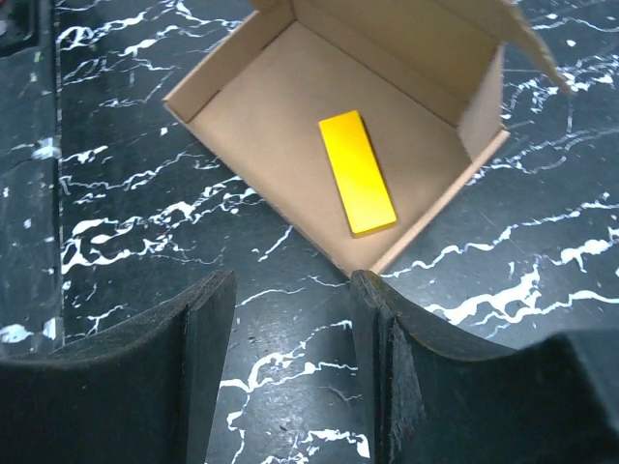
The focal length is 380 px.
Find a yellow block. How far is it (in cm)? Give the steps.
Position in the image: (366, 200)
Opposite edges: (335, 179), (377, 165)
Apparent span = √((377 − 335)² + (179 − 165)²) = 44 px
True span ≈ 2.9 cm
Distance = focal length × true span ÷ apparent span = 380 × 2.9 ÷ 44 = 25.0 cm
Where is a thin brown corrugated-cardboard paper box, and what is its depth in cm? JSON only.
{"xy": [413, 63], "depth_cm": 24.7}
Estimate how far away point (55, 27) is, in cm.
37.1
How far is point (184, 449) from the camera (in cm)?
9.6
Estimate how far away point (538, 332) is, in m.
0.226
